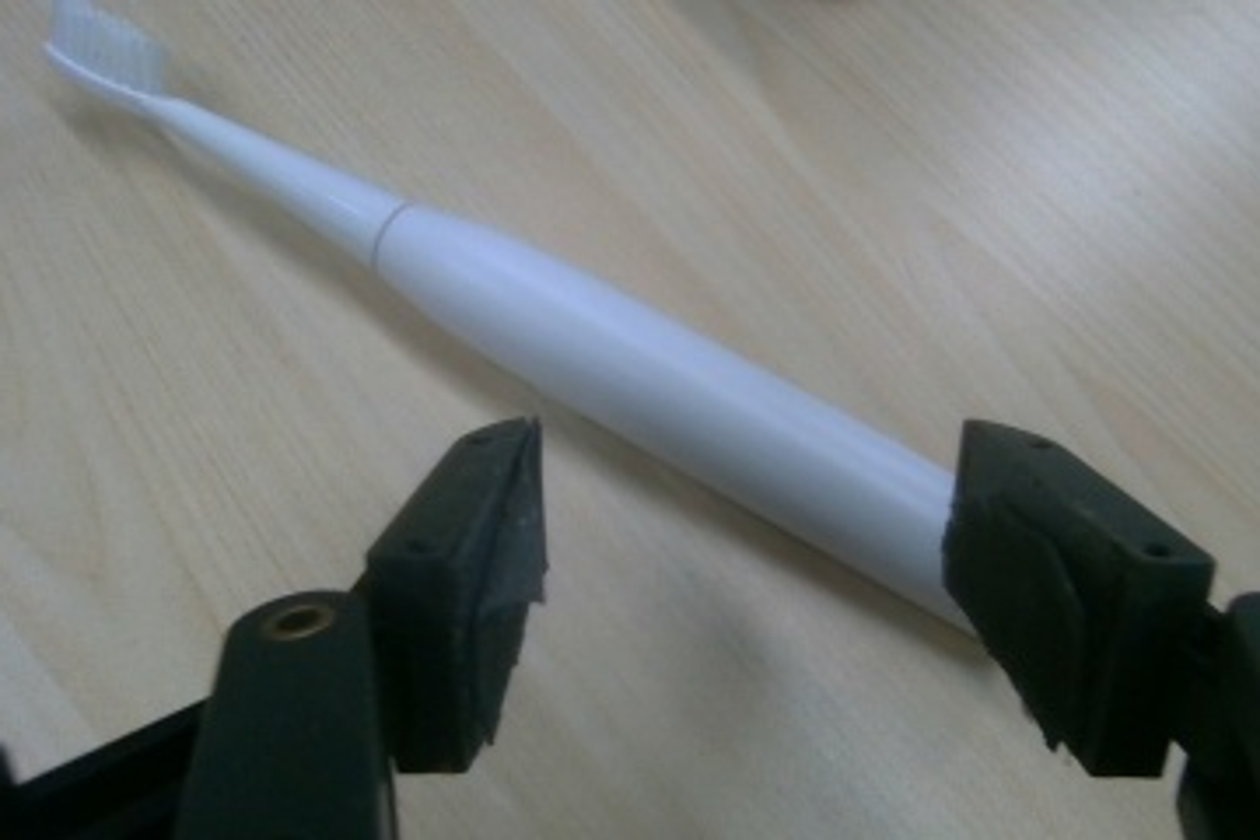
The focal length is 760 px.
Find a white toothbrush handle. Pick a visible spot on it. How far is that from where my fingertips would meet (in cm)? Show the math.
Where the fingertips would meet: at (737, 464), depth ≈ 11.2 cm
White toothbrush handle: at (726, 421), depth ≈ 14.2 cm
Forward = object depth - fingertip depth = 14.2 - 11.2 = 3.0 cm
Right of the fingertips ≈ 0.0 cm
Down from the fingertips ≈ -0.6 cm
Distance = √(forward² + right² + down²) = √(3.0² + 0.0² + (-0.6)²) = 3.1 cm
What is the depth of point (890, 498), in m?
0.14
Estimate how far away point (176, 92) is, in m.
0.17
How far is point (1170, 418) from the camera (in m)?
0.19
